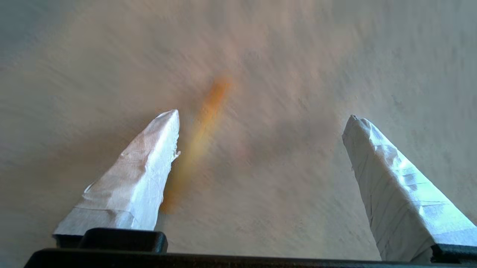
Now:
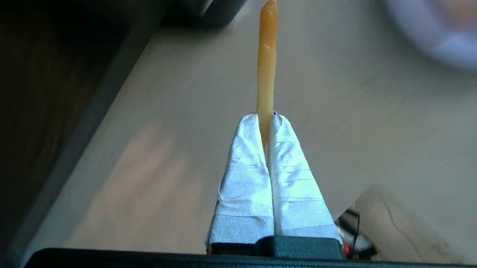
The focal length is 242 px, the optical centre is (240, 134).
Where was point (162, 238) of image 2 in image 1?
[262, 101]
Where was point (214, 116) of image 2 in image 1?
out of view
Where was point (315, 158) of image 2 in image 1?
out of view
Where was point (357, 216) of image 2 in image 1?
out of view
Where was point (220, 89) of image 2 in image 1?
out of view
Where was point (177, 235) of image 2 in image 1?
[297, 104]
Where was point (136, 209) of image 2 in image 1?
[233, 17]
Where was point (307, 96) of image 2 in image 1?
out of view
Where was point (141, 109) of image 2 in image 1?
out of view
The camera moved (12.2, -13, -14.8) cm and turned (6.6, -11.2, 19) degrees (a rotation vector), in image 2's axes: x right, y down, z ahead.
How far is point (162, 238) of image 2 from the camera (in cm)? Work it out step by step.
In image 1: (262, 101)
Lens distortion: small
Without the rotation = (262, 101) rotated by (-6.6, 11.2, -19) degrees = (302, 115)
Disparity in x = 302 - 162 = 140 px
Pixels from centre = 302 - 240 = 62 px
Depth = (focal length × move right - pixels from centre × move ahead) / disparity = (242 × 12.2 - 62 × (-14.8)) / 140 = (2952.4 - (-917.6)) / 140 = 3870 / 140 = 27.6 cm
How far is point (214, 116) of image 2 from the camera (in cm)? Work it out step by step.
In image 1: out of view, so can't triangulate
Depth ≈ 25.2 cm
